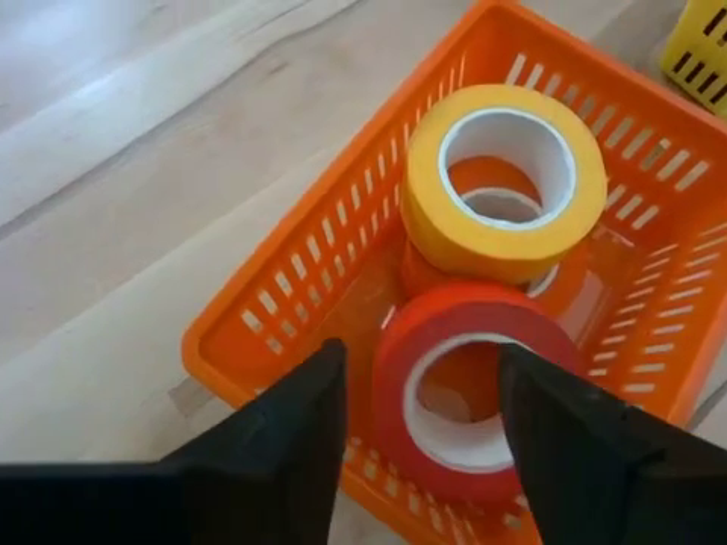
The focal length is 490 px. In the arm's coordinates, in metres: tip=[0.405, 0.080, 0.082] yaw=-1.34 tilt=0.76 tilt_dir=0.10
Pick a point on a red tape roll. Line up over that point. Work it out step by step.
Red tape roll: at (459, 380)
Going straight down, the gripper lands at: (407, 382)
Gap right in the image ≈ 0.019 m
Gap up in the image ≈ 0.005 m
Image right, in the arm's axes = (cos(yaw), sin(yaw)) = (cos(-1.34), sin(-1.34)) = (0.229, -0.973)
Image up, in the arm's axes = (-sin(yaw), cos(yaw)) = (0.973, 0.229)
Move = gap right * image right + gap up * image up = 0.019 * (0.229, -0.973) + 0.005 * (0.973, 0.229) = (0.009, -0.017) m
Target = tip + move = (0.405, 0.080) + (0.009, -0.017) = (0.414, 0.063) m
Distance to move = sqrt(0.009^2 + (-0.017)^2) = 0.019 m
Lined up to begin with (within 0.02 m)? 0.019 < 0.02, so yes
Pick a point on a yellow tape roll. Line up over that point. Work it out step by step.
Yellow tape roll: at (505, 182)
Going straight down, the gripper lands at: (407, 382)
Gap right in the image ≈ 0.033 m
Gap up in the image ≈ 0.064 m
Image right, in the arm's axes = (cos(yaw), sin(yaw)) = (cos(-1.34), sin(-1.34)) = (0.229, -0.973)
Image up, in the arm's axes = (-sin(yaw), cos(yaw)) = (0.973, 0.229)
Move = gap right * image right + gap up * image up = 0.033 * (0.229, -0.973) + 0.064 * (0.973, 0.229) = (0.070, -0.017) m
Target = tip + move = (0.405, 0.080) + (0.070, -0.017) = (0.475, 0.063) m
Distance to move = sqrt(0.070^2 + (-0.017)^2) = 0.072 m
Lined up to begin with (within 0.02 m)? 0.072 >= 0.02, so no
